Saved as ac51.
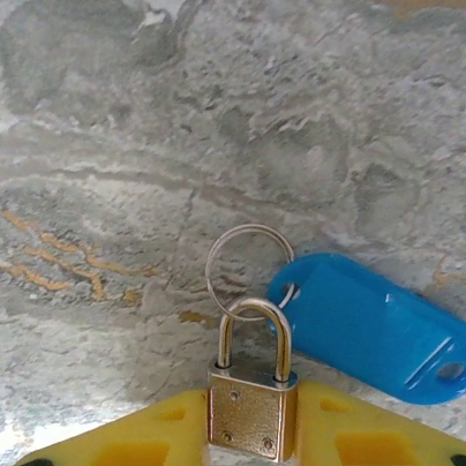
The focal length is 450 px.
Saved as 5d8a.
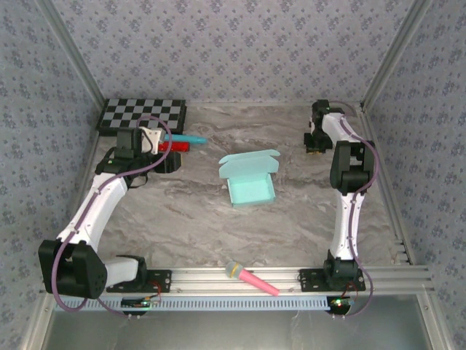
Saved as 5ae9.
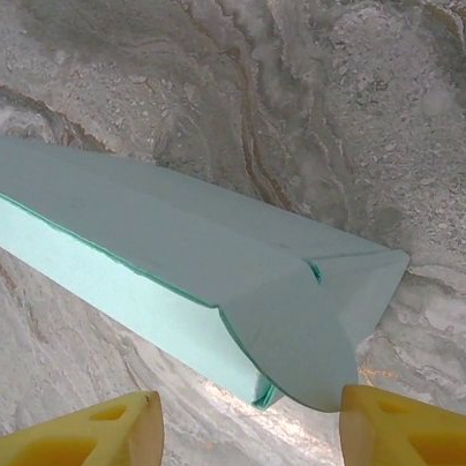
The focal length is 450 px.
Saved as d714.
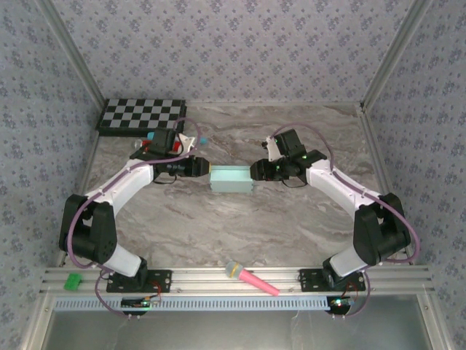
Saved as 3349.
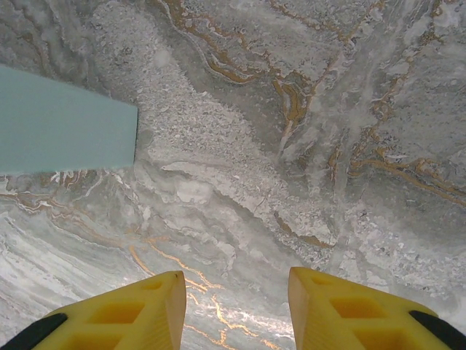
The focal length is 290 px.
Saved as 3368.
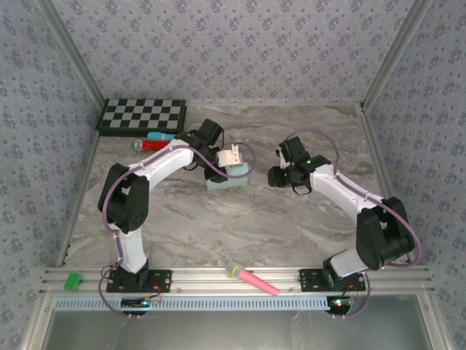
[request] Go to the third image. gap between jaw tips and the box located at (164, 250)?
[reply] 3.9 centimeters
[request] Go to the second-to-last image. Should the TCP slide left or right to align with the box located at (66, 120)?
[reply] left
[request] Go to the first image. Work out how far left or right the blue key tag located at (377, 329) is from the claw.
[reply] right 2.5 centimeters
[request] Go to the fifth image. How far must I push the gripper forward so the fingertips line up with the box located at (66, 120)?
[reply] 6.3 centimeters
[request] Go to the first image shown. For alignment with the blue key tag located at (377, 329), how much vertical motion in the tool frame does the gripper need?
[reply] up 1.8 centimeters
